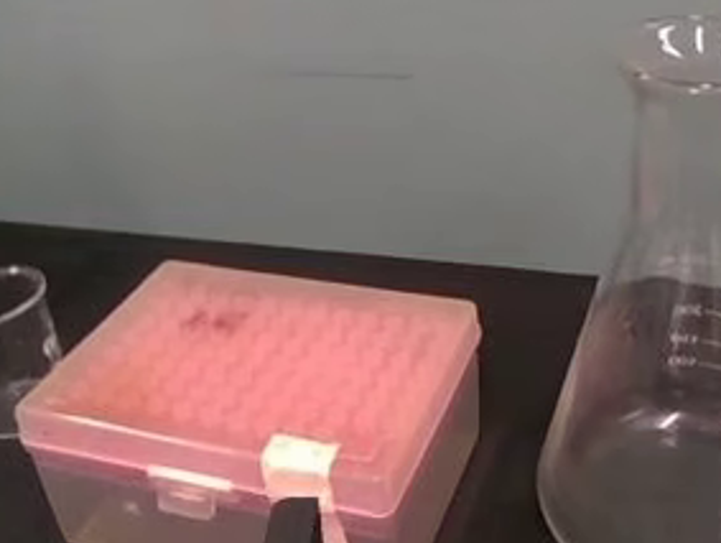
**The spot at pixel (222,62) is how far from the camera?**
Around 728 mm.

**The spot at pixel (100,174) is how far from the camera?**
Around 828 mm.

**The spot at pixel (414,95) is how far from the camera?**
Around 688 mm.

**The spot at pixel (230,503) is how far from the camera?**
Around 278 mm.

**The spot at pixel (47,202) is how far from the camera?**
Around 865 mm.

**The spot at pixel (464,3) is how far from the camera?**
Around 637 mm.

